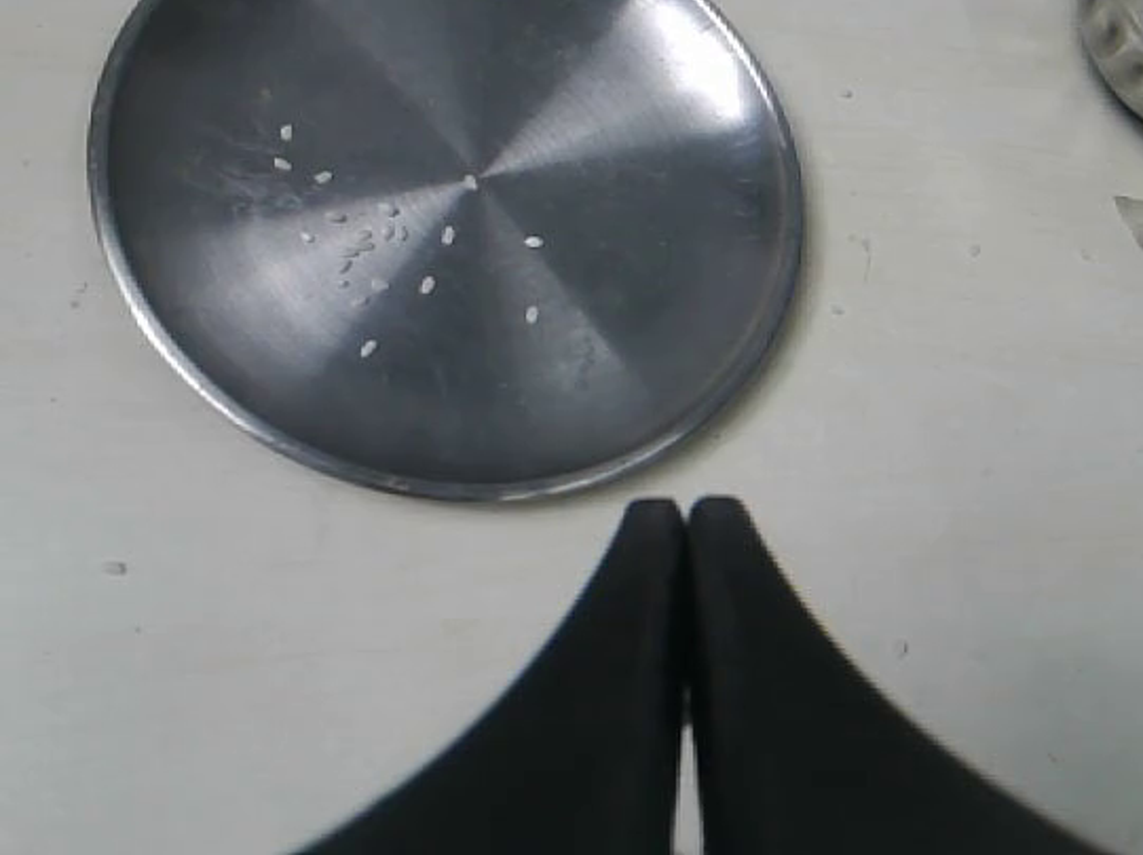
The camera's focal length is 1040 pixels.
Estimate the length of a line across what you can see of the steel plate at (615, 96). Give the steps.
True size ≈ 19.9 cm
Edges: (91, 188), (801, 188)
Size in the image = 801 − 91 = 710 px
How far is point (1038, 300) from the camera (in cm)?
35.7
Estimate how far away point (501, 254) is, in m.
0.303
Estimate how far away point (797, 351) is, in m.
0.322
